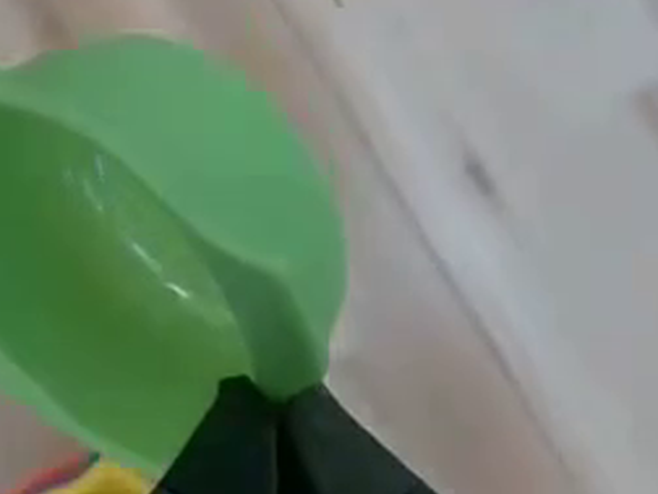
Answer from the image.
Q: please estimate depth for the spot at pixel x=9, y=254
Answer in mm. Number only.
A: 131
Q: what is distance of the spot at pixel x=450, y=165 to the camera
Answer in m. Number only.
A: 0.270
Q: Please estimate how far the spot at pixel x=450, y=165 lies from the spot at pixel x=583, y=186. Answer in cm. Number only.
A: 3.9
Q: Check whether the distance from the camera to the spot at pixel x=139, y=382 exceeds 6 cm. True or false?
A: True.
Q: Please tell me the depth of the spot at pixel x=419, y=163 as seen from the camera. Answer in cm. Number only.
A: 27.0
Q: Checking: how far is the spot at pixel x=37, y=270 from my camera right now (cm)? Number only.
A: 13.2
